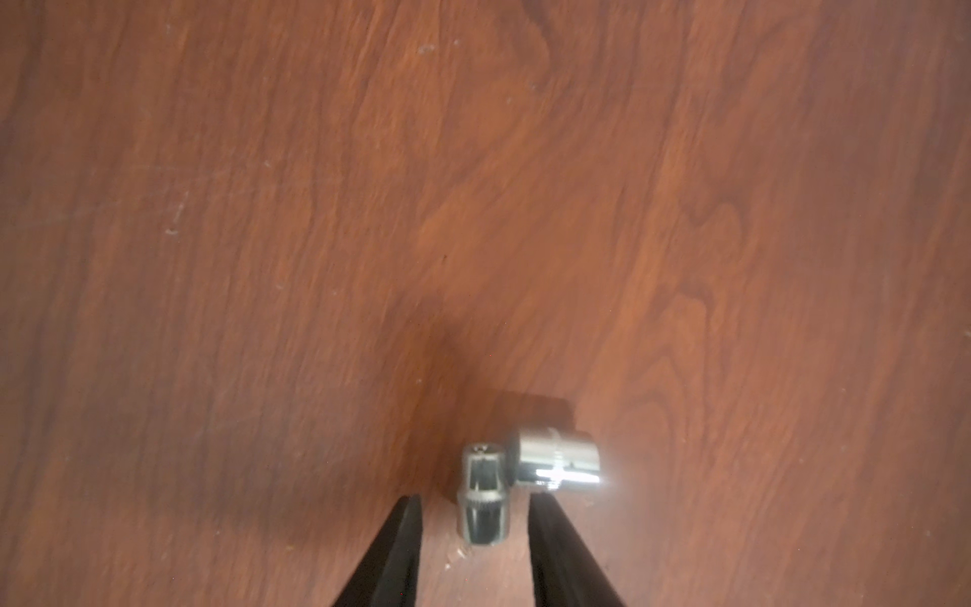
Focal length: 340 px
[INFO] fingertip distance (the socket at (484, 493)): 0.4 cm
